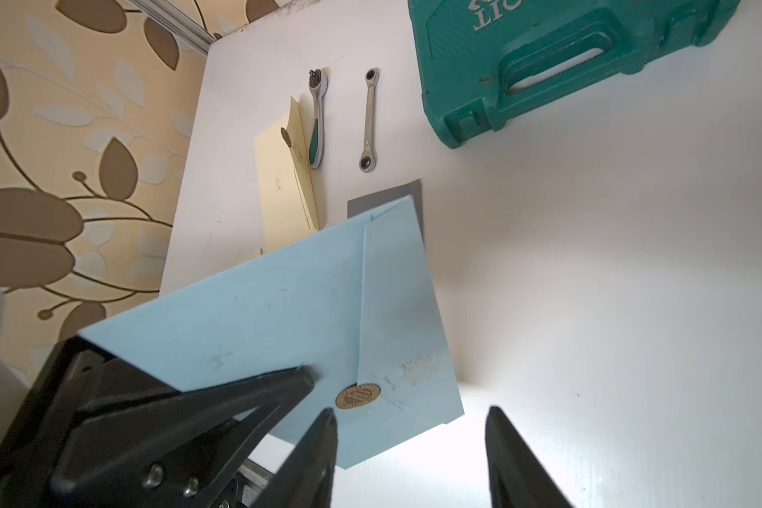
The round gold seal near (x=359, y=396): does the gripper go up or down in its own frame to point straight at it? Down
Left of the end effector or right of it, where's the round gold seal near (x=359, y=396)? Left
